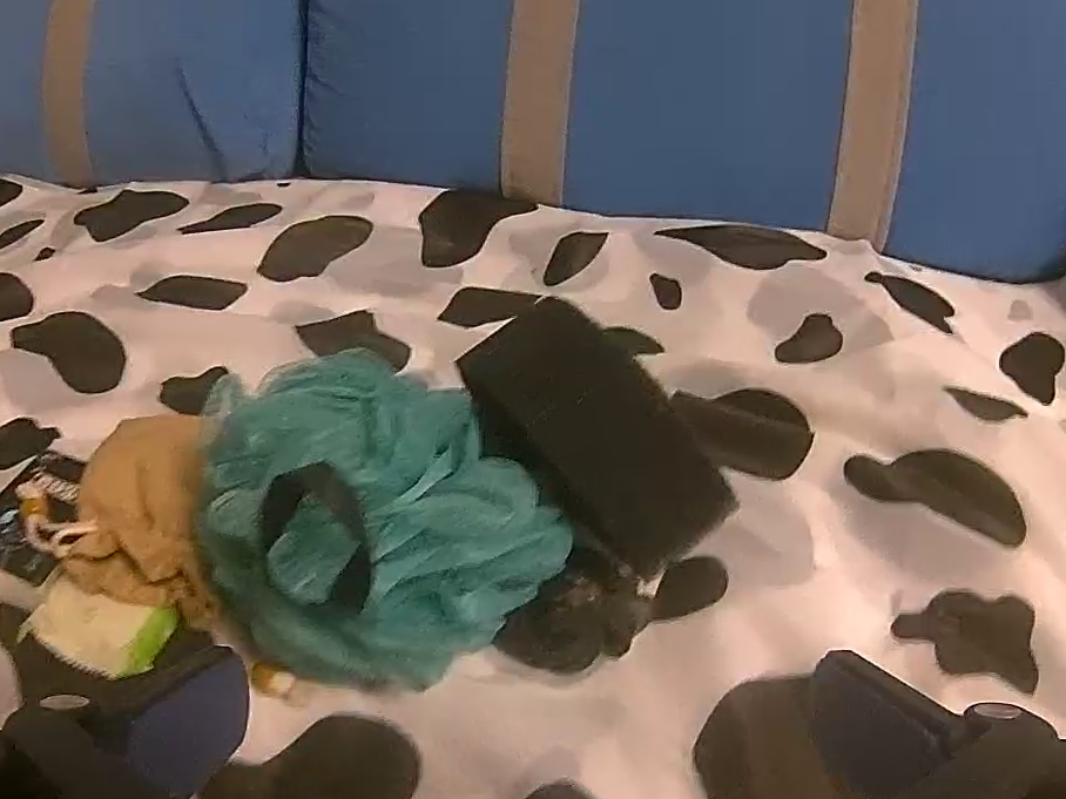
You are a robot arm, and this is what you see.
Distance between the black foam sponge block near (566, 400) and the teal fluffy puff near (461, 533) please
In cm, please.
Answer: Close to 5.4 centimeters.
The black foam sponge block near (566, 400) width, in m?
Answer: Something like 0.048 meters.
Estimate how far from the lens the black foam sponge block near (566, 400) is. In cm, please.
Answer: 27.4 centimeters.
